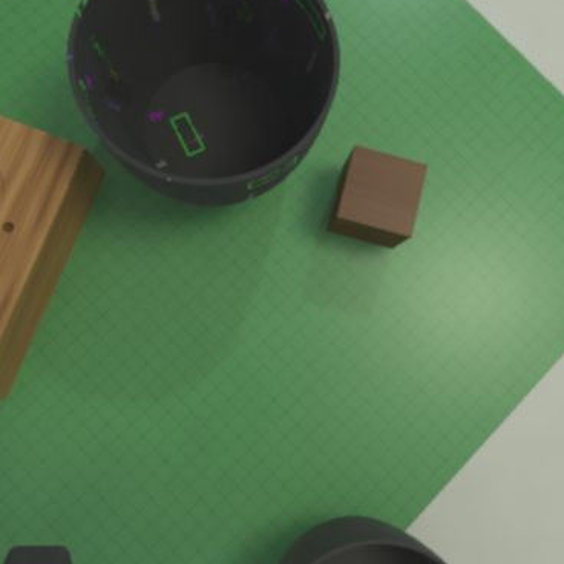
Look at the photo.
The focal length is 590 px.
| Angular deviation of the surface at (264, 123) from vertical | 90 deg |
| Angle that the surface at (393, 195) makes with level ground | 0 deg |
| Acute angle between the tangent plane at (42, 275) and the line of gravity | 0 deg |
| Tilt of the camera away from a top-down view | 7 deg |
